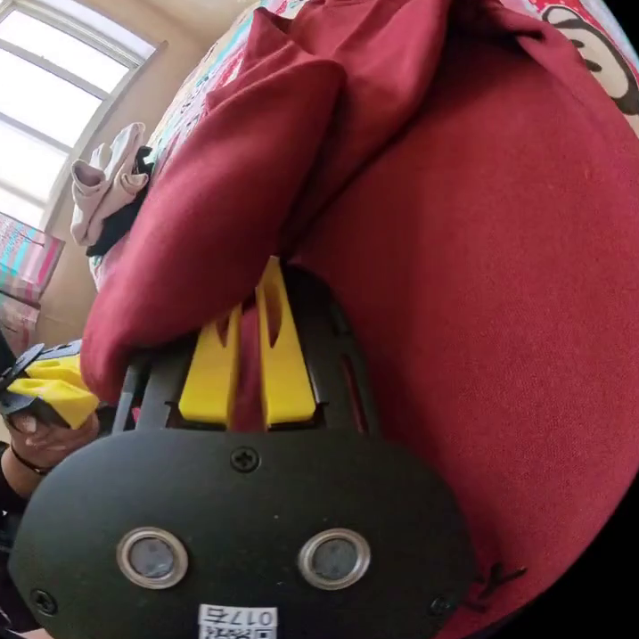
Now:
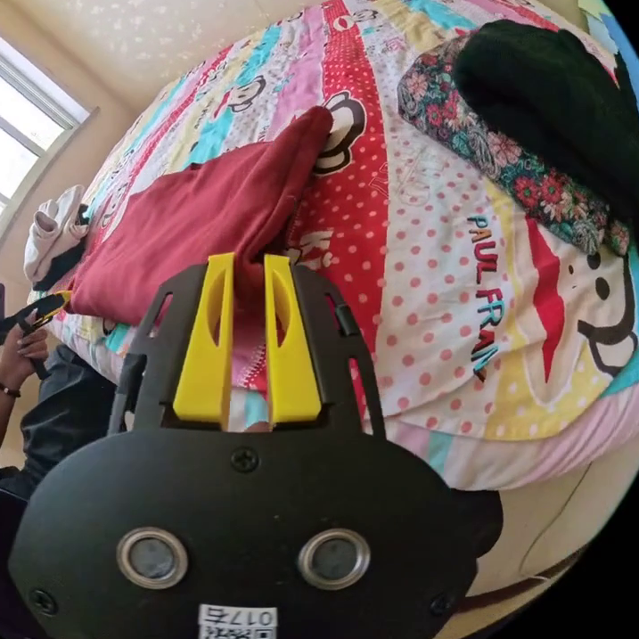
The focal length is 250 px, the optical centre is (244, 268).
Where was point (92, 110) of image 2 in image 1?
[158, 44]
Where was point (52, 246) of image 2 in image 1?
[99, 204]
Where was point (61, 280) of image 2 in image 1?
[115, 246]
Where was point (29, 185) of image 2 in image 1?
[92, 131]
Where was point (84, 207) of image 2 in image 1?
[146, 150]
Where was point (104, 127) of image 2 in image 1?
[174, 61]
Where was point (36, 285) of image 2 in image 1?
[89, 250]
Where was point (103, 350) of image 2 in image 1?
hidden
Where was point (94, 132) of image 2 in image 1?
[162, 67]
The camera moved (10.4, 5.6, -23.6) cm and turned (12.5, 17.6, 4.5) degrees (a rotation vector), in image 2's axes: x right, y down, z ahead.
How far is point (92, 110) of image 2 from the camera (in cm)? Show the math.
Same point in image 1: (158, 44)
Lens distortion: too large to triangulate
Depth ≈ 156.0 cm
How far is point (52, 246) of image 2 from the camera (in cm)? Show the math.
Same point in image 1: (99, 204)
Lens distortion: too large to triangulate
Depth ≈ 67.2 cm
